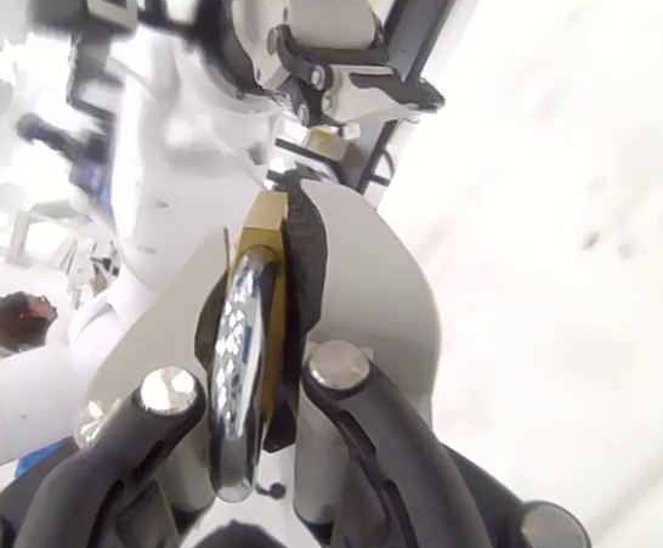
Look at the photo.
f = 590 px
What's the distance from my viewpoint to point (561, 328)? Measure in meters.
0.329
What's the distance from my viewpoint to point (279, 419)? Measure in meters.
0.106
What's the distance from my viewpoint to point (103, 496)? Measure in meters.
0.073
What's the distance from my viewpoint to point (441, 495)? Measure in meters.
0.074
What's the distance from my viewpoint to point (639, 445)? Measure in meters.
0.264
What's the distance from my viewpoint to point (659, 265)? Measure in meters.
0.281
